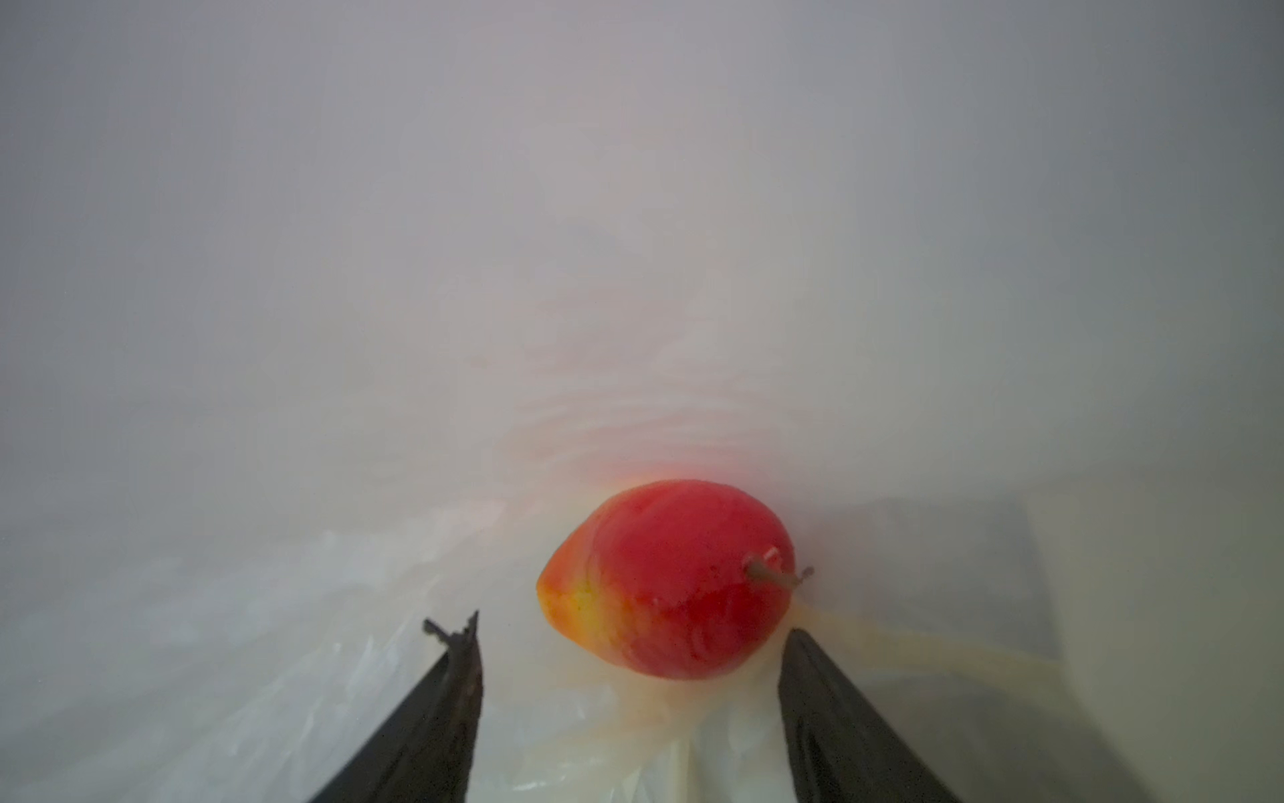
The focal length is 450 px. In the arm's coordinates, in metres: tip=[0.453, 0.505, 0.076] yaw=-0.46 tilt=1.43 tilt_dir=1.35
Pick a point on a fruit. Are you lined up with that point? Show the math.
Fruit: pixel (667, 578)
Where the gripper would land, going straight down: (694, 671)
Offset right in the picture ≈ 0.006 m, after correcting for the viewing angle (in raw pixels, the point is left of the landing spot)
Offset up in the picture ≈ 0.014 m
Picture right, in the arm's axes = (cos(yaw), sin(yaw)) = (cos(-0.46), sin(-0.46)) = (0.896, -0.444)
Picture up, in the arm's axes = (-sin(yaw), cos(yaw)) = (0.444, 0.896)
Move = offset right × picture right + offset up × picture up = 0.006 × (0.896, -0.444) + 0.014 × (0.444, 0.896) = (0.012, 0.010) m
Goal = tip + move = (0.453, 0.505) + (0.012, 0.010) = (0.465, 0.515) m
Length of the move = √(0.012² + 0.010²) = 0.016 m
Lined up (within 0.02 m)? 0.016 < 0.02, so yes
